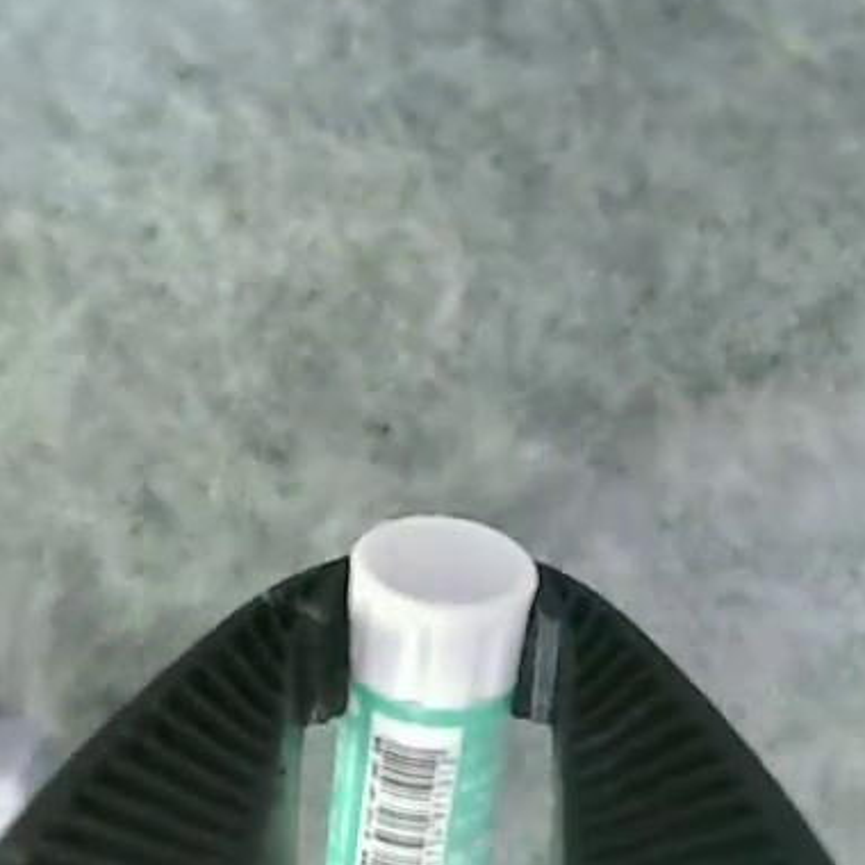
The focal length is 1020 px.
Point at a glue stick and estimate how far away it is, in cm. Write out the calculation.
Location: (442, 588)
Edges: (338, 741), (501, 755)
Span in the image = √((501 - 338)² + (755 - 741)²) = 164 px
Real span ≈ 1.9 cm
Depth = focal length × real span / span in the image = 1020 × 1.9 / 164 = 11.8 cm
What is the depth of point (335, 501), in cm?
13.9
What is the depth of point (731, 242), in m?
0.123
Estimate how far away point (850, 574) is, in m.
0.137
